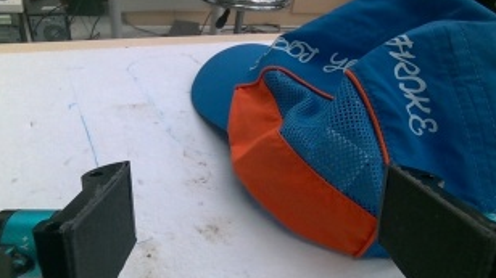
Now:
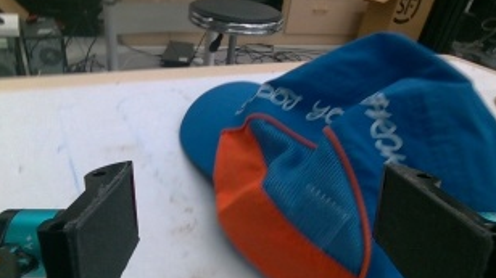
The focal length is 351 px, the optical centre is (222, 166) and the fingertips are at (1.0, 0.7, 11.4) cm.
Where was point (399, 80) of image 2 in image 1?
[423, 24]
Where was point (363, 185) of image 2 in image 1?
[385, 126]
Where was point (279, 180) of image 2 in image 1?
[296, 126]
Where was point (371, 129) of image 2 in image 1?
[394, 69]
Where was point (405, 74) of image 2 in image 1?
[429, 19]
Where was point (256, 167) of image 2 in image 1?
[272, 119]
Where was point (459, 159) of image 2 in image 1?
[487, 99]
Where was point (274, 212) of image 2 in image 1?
[291, 157]
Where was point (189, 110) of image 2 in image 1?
[200, 70]
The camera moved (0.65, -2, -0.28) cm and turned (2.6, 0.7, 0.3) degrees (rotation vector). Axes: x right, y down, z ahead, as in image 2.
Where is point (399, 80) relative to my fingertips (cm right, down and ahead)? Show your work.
Same point in image 1: (423, 24)
Lens distortion: small
Without the rotation = (423, 24) rotated by (-2.6, -0.7, -0.3) degrees = (413, 42)
Shift in y = 42 - 80 = -38 px
Pixels from centre = 42 - 166 = -124 px
Depth = (focal length * move down - pixels from centre * move ahead) / shift = (351 * (-2) - (-124) * (-0.28)) / (-38) = (-702 - 34.72) / (-38) = -736.72 / (-38) = 19.4 cm
Right of the camera: about 9.9 cm
Down from the camera: about -4.9 cm
From the fingertips = (right, down, depth) - fingertips = (9.9, -4.9, 19.4) - (1.0, 0.7, 11.4) = (8.9, -5.6, 8.0) cm
Would closing now pinch that exact spot? no
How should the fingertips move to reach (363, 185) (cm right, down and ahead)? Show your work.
Same point in image 1: (385, 126)
Lens distortion: small
Without the rotation = (385, 126) rotated by (-2.6, -0.7, -0.3) degrees = (379, 141)
Shift in y = 141 - 185 = -44 px
Pixels from centre = 141 - 166 = -25 px
Depth = (focal length * move down - pixels from centre * move ahead) / shift = (351 * (-2) - (-25) * (-0.28)) / (-44) = (-702 - 7) / (-44) = -709 / (-44) = 16.1 cm
Right of the camera = (x - centre x) * depth / focal length = (363 - 222) * 16.1 / 351 = 6.5 cm
Down from the camera = (y - centre y) * depth / focal length = (185 - 166) * 16.1 / 351 = 0.9 cm
From the fingertips = (right, down, depth) - fingertips = (6.5, 0.9, 16.1) - (1.0, 0.7, 11.4) = (5.5, 0.2, 4.7) cm
Would closing now pinch that exact spot? no
